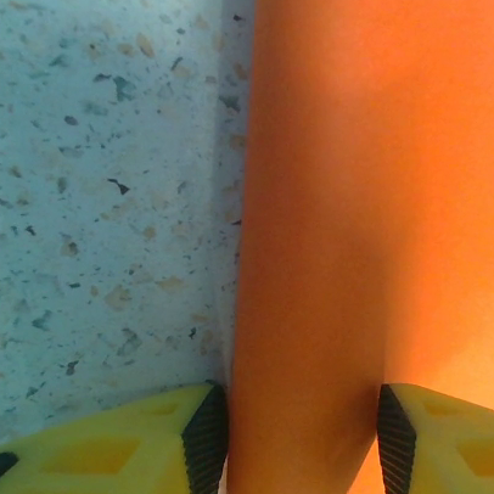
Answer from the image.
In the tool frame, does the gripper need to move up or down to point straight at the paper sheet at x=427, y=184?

up

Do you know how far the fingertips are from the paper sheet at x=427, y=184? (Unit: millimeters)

50mm

